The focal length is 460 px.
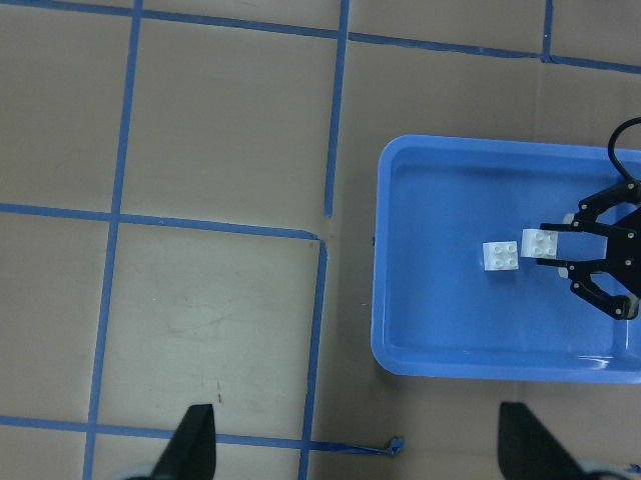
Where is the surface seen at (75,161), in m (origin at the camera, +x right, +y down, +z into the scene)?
(-0.283, -0.092, 0.532)

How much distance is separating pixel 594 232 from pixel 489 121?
17.8 centimetres

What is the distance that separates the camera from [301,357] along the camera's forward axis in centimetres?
53.4

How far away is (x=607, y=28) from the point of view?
1.849 feet

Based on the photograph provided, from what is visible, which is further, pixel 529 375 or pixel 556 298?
pixel 556 298

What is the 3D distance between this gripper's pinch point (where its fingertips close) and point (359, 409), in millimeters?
399

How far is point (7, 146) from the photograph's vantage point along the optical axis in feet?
1.735

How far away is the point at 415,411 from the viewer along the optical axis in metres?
0.537

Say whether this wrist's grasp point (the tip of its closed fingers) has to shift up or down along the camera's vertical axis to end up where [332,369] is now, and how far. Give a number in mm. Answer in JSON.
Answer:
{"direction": "down", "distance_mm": 90}

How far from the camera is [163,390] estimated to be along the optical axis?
526mm

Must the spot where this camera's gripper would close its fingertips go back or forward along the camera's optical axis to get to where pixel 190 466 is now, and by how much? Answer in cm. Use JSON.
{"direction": "back", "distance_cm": 4.2}

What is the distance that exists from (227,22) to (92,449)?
51.4cm

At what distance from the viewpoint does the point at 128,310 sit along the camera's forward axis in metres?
0.528

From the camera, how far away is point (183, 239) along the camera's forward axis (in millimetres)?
534

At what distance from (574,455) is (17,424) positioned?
63.9cm

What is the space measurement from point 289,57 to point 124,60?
0.191m

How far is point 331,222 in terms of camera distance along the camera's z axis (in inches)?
21.32

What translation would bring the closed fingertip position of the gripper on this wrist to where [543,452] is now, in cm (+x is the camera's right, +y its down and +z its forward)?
(4.3, -0.5, -4.4)

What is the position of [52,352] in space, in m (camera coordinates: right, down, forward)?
(-0.305, 0.125, 0.523)

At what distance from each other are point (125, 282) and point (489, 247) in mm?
415

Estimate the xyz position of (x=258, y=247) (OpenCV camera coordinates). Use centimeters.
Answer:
(-7.4, 0.6, 53.7)

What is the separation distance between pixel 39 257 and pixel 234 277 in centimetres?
22.1

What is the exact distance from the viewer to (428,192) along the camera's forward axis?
0.546m
